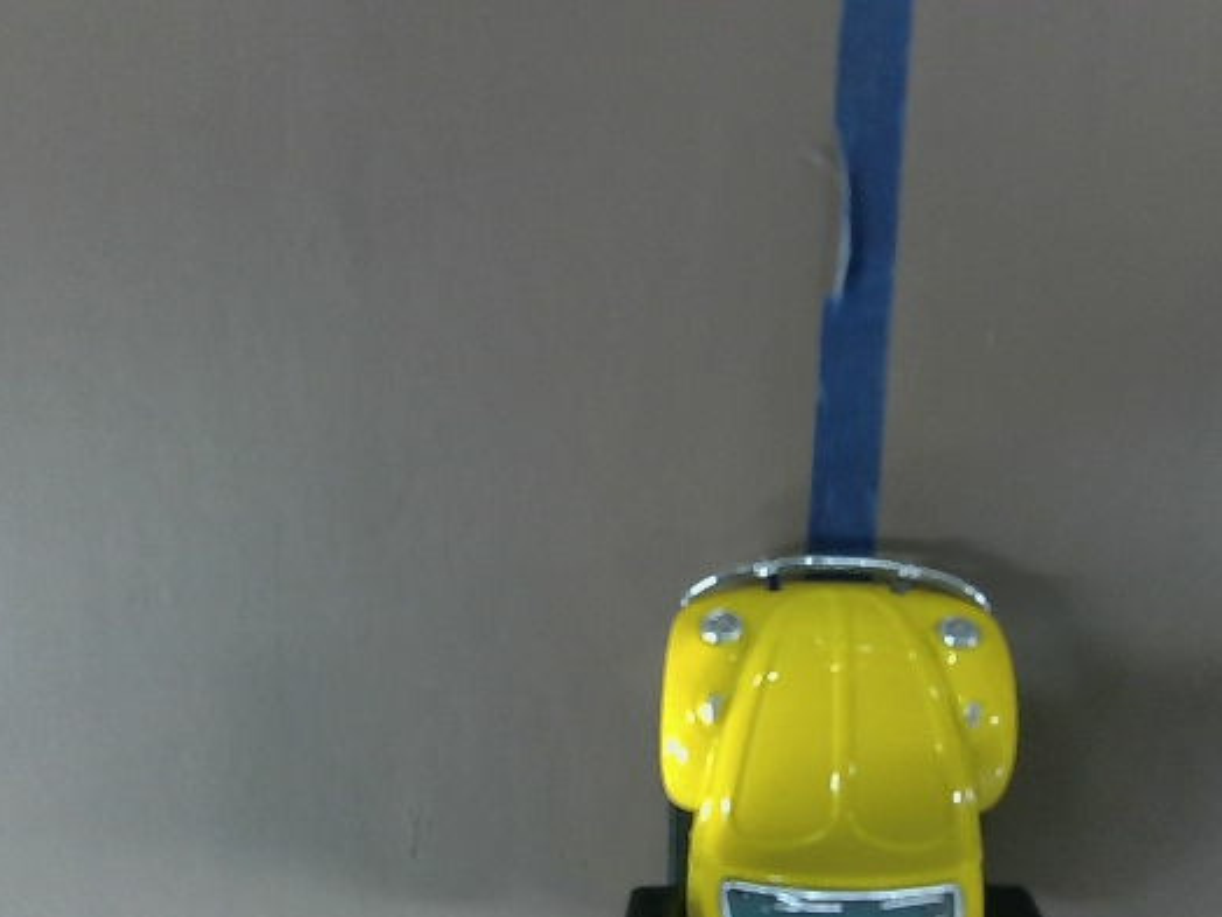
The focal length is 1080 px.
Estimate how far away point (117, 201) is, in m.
0.155
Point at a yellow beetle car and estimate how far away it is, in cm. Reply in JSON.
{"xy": [838, 722], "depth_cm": 12.8}
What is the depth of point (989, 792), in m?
0.134
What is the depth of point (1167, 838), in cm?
16.8
